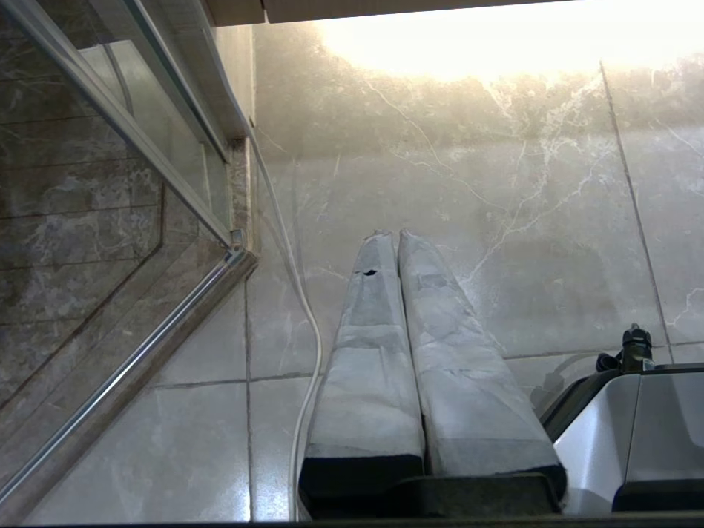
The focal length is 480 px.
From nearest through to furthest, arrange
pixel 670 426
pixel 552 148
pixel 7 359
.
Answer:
pixel 670 426, pixel 7 359, pixel 552 148

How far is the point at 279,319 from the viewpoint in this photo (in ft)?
2.006

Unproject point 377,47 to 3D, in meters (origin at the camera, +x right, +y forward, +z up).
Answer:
(0.033, 0.722, 0.324)

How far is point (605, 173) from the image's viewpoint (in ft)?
2.172

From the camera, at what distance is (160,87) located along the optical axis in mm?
431

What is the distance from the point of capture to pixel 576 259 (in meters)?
0.630

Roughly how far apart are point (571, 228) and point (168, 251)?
52.8 centimetres

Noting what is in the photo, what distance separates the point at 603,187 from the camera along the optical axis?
25.83 inches

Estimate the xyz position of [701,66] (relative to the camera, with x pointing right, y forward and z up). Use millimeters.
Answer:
(512, 708, 291)

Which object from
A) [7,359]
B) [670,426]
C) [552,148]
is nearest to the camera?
[670,426]

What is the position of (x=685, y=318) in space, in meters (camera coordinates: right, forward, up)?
(0.422, 0.609, -0.069)

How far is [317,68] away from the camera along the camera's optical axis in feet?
2.339

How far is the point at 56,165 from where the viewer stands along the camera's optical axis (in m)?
0.640

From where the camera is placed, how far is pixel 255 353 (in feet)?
1.958

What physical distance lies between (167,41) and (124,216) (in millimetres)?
271

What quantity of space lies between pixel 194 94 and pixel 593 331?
0.550 m

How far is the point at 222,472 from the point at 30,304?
313mm

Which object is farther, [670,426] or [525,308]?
[525,308]

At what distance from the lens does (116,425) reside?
562mm

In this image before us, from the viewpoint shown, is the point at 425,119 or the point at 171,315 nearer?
the point at 171,315

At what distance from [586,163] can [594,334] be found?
0.779 ft

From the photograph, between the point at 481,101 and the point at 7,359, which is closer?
the point at 7,359

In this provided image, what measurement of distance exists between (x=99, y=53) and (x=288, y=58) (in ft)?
1.462
